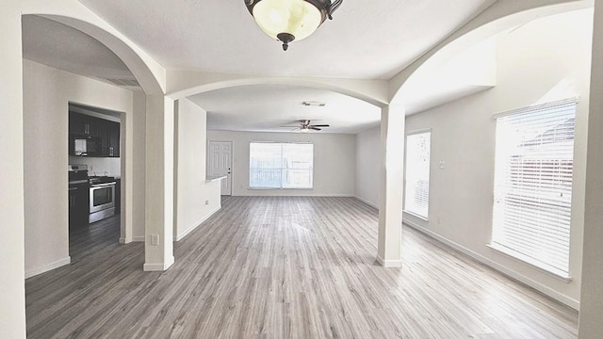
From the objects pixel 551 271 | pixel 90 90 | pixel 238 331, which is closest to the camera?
pixel 238 331

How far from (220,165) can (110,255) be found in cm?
633

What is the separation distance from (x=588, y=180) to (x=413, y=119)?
4776 millimetres

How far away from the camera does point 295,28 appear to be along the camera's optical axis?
137cm

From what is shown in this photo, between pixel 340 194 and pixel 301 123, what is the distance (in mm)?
4125

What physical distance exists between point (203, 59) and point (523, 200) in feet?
13.6

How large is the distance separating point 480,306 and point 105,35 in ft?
13.9

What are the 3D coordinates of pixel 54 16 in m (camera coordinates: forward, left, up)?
(1.77, 1.64, 1.01)

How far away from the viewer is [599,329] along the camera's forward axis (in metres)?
1.25

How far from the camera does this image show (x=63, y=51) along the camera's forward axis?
9.25 ft

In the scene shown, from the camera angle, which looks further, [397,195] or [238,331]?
[397,195]

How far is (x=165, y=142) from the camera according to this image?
333 centimetres

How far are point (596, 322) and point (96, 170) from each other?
7988 millimetres

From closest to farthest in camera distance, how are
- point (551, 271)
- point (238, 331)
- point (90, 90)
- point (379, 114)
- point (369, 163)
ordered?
point (238, 331) < point (551, 271) < point (90, 90) < point (379, 114) < point (369, 163)

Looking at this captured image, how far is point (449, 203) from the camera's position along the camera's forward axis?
453 cm

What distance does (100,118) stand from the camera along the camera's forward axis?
226 inches

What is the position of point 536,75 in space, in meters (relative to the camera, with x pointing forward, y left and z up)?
(3.06, -2.69, 1.07)

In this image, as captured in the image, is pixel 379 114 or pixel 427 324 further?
pixel 379 114

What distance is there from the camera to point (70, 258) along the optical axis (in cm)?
357

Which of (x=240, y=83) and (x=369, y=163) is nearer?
(x=240, y=83)

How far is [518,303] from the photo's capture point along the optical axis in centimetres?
268

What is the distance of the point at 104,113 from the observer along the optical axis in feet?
19.3

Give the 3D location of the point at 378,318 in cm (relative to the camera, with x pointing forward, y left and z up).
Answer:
(238, -68, -133)
